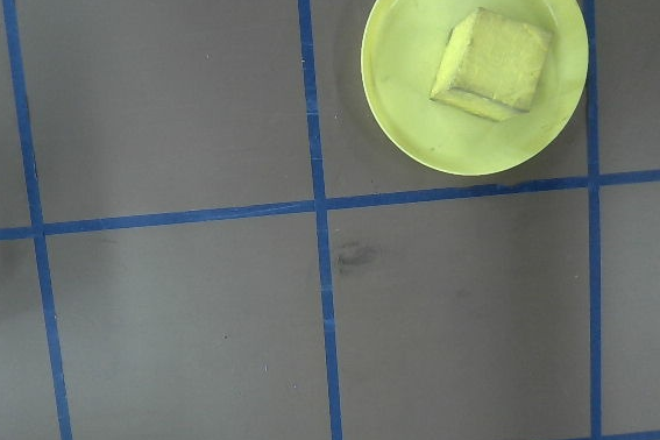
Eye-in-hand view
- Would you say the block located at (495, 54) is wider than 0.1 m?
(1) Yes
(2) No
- 2
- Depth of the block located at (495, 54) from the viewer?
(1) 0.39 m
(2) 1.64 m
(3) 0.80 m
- 1
